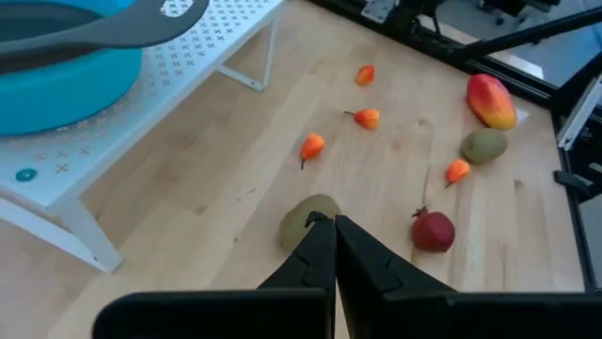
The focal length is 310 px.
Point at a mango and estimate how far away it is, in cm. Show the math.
Location: (487, 95)
Opposite edges: (470, 77), (512, 127)
Span in the image = sqrt((512 - 470)^2 + (127 - 77)^2) = 65 px
Actual span ≈ 12.1 cm
Depth = focal length * actual span / span in the image = 310 * 12.1 / 65 = 57.7 cm
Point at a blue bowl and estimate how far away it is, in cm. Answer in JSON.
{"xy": [53, 94], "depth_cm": 15.7}
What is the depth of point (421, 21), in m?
0.671
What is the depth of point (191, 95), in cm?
42.5
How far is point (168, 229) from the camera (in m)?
0.312
